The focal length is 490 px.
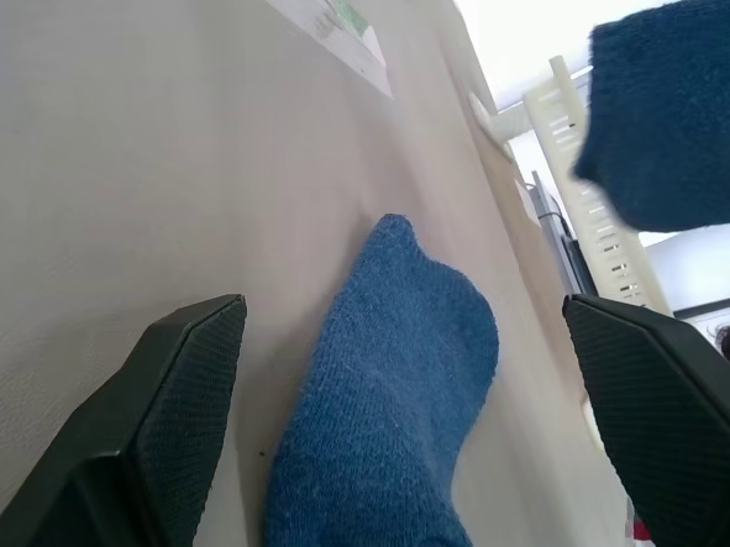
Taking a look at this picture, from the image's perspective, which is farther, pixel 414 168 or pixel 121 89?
pixel 414 168

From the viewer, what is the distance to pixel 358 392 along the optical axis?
11.4 centimetres

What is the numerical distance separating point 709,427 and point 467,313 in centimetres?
14.3

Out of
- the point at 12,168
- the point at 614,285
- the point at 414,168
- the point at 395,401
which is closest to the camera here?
the point at 12,168

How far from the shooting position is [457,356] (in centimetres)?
19.1

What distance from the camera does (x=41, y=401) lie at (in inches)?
2.91

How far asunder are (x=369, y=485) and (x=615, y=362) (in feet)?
0.18

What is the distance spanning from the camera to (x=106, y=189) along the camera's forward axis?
0.10 m

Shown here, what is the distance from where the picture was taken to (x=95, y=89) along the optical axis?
0.10m

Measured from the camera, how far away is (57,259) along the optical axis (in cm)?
8.4

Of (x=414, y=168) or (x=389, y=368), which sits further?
(x=414, y=168)

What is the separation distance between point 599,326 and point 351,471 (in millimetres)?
56

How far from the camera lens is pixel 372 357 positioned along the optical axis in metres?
0.13

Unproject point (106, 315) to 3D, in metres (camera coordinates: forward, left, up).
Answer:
(0.088, 0.047, -0.008)

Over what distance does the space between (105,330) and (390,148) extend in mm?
189

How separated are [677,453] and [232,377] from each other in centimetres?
7.3

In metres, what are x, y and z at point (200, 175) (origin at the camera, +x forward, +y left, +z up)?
(0.121, 0.041, 0.024)

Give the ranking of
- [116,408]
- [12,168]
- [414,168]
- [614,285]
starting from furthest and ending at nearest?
[614,285] → [414,168] → [12,168] → [116,408]

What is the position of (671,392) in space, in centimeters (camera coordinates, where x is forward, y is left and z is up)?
(6.7, -4.3, -1.7)

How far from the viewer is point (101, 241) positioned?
9.2 cm

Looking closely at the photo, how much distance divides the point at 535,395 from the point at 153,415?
0.979ft

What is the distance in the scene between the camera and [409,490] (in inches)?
4.16

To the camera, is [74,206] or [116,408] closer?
[116,408]
